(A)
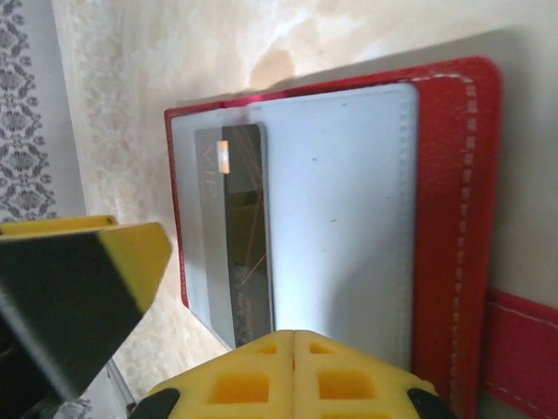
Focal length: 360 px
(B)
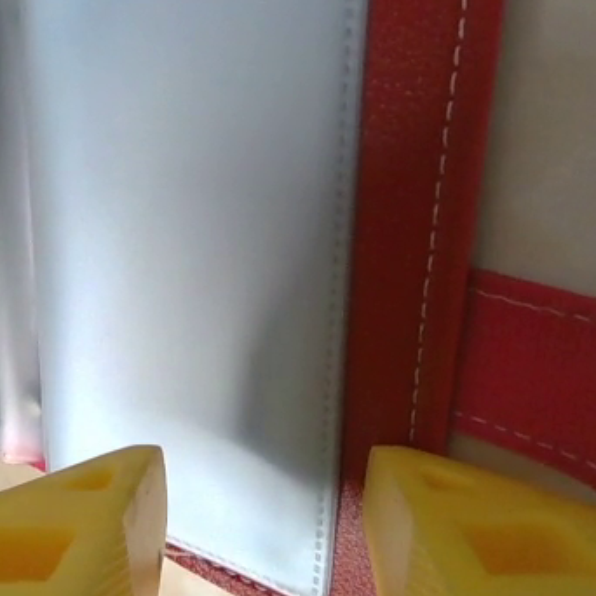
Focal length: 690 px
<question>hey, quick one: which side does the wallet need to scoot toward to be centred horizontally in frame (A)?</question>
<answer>Left</answer>
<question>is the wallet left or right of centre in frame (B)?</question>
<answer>Left</answer>
